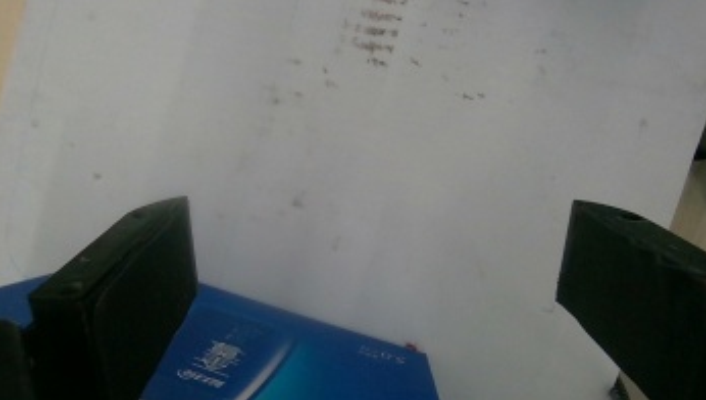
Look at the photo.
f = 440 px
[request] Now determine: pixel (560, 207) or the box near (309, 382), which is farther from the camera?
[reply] Pixel (560, 207)
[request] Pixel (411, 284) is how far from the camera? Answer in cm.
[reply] 33.2 cm
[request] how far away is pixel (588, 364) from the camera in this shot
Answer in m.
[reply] 0.332 m
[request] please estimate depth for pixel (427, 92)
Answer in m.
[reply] 0.322 m
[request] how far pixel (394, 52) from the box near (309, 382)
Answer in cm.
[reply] 22.8 cm
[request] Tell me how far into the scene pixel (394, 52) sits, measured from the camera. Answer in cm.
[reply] 32.1 cm
